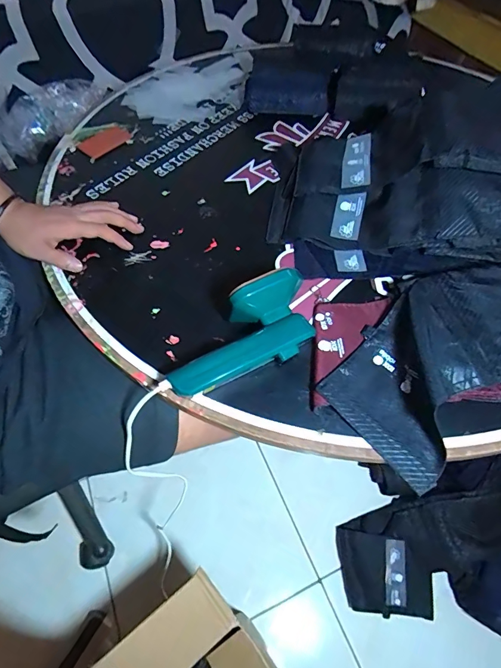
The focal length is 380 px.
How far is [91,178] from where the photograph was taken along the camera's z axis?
0.618 m

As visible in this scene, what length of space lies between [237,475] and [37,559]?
0.436m

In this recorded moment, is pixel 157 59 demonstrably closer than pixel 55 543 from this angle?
No

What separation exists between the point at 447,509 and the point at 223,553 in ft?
1.528

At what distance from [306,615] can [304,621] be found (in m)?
0.011

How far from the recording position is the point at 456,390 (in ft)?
1.251

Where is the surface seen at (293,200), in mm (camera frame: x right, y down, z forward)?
(63, -198, 558)

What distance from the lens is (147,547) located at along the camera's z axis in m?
0.805

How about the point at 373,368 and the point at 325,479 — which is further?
the point at 325,479

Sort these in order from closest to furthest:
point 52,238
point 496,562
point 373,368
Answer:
1. point 373,368
2. point 52,238
3. point 496,562

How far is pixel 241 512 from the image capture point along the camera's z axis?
2.699 ft

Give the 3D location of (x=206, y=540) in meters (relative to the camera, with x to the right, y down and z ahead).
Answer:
(-0.092, 0.435, 0.796)

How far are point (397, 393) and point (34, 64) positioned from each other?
137.4cm

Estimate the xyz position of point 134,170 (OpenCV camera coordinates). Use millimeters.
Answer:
(-192, -271, 625)

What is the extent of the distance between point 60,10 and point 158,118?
81.7cm

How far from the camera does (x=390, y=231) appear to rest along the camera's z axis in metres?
0.504

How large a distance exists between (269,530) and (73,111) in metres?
1.177

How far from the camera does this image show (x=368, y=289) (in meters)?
0.494

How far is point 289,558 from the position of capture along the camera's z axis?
79.3 centimetres

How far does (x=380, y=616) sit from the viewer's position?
2.441 ft

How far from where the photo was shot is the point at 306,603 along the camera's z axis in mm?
770

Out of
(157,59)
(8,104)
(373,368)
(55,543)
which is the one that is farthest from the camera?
(157,59)

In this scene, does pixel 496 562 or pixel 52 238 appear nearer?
pixel 52 238
